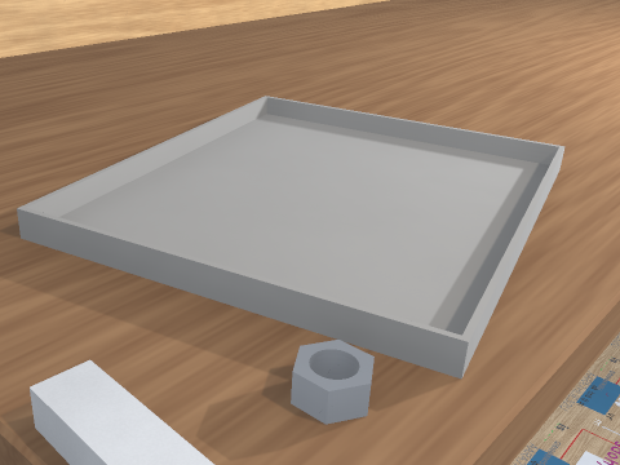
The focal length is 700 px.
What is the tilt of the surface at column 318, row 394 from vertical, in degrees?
About 1°
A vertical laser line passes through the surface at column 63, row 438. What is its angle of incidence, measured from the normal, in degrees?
About 90°
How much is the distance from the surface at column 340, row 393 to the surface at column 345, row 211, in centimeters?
About 16.5cm
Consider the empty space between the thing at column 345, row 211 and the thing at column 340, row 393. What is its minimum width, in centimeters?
About 1.9cm
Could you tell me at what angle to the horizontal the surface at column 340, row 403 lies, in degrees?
About 90°
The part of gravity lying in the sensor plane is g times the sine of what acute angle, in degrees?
About 64°
